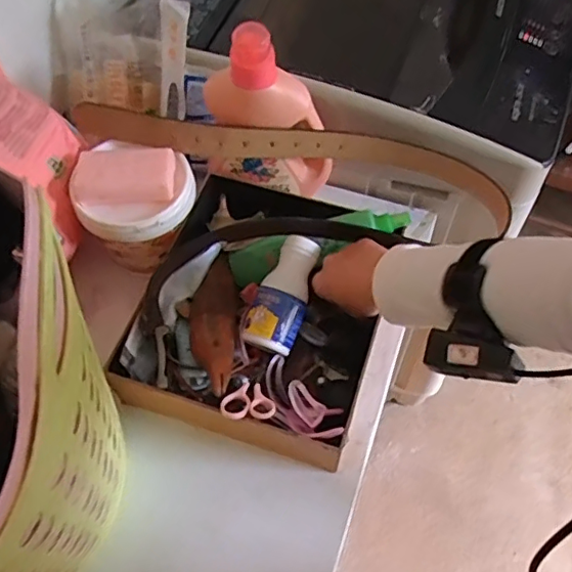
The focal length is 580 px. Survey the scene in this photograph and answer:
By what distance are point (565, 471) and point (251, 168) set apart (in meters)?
1.07

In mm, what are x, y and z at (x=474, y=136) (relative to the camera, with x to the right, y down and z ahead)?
(218, -173, 668)

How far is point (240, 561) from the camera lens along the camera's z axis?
561 mm

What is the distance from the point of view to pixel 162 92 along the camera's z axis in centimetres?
72.3

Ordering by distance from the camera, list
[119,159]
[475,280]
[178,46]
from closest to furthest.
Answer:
[475,280] → [119,159] → [178,46]

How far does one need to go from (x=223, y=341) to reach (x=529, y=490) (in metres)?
1.04

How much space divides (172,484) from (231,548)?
0.286ft

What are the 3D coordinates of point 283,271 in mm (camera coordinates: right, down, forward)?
(-2, -15, 625)

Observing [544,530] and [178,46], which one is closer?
[178,46]

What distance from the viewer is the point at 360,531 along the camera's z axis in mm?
1243

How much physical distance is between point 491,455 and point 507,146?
0.87 m

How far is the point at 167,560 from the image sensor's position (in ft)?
1.84

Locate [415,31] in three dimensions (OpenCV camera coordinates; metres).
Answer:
(0.163, -0.320, 0.728)

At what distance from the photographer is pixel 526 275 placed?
402 mm

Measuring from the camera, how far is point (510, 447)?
1301 mm

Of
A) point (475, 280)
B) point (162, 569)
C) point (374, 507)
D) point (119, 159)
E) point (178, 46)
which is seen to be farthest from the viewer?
point (374, 507)

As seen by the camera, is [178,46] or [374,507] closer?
[178,46]

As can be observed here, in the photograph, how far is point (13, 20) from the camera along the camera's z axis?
2.404ft

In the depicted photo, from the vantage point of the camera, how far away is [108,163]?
61.7 centimetres

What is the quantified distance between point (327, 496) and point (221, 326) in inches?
7.94

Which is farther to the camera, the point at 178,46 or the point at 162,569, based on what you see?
the point at 178,46

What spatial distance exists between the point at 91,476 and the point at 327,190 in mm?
480

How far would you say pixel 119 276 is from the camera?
0.70m
